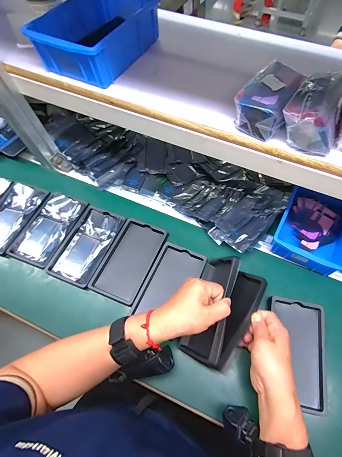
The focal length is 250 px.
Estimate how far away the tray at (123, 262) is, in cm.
50.1
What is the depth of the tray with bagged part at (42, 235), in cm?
53.0
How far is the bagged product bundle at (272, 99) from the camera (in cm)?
35.7
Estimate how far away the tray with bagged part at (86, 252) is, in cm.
51.4
